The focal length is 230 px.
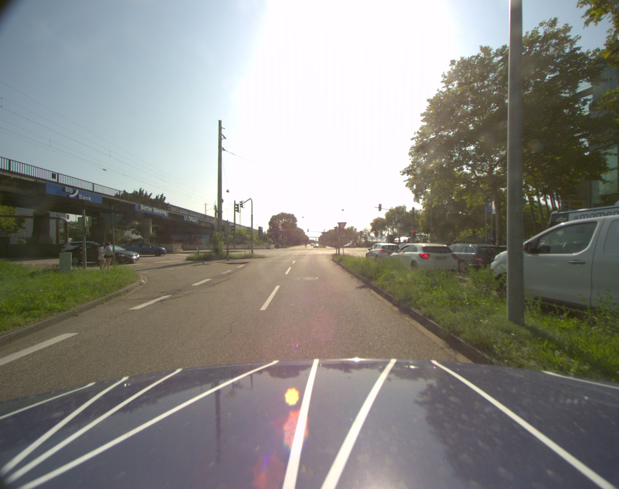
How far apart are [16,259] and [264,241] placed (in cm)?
4832

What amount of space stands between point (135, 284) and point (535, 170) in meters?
27.5

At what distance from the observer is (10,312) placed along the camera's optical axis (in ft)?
16.6

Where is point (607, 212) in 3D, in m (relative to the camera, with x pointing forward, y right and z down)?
(7.53, 10.27, -1.11)

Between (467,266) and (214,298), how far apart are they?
11.0 m

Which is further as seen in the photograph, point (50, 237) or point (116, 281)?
point (50, 237)

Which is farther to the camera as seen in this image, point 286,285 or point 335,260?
point 335,260

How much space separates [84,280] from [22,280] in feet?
6.41

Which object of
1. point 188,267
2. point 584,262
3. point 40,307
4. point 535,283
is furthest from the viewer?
point 188,267

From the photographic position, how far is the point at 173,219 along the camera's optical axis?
38.9m

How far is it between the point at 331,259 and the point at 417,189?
9.68m

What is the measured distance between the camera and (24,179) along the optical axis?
58.8 feet

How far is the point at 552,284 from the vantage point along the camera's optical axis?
4.06 m

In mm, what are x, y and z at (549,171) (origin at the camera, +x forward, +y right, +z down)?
(17179, 18733, -5659)

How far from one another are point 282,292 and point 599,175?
1861 centimetres

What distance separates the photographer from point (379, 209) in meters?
26.2

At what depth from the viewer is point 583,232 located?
377cm

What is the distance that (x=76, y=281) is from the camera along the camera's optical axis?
8360 millimetres

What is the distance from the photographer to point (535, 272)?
438 centimetres

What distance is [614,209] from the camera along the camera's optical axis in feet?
24.4

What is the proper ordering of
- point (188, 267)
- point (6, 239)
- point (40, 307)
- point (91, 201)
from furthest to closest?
point (6, 239), point (91, 201), point (188, 267), point (40, 307)

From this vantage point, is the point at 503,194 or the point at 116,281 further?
the point at 503,194

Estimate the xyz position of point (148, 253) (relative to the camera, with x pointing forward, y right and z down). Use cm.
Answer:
(2483, -1702, 102)
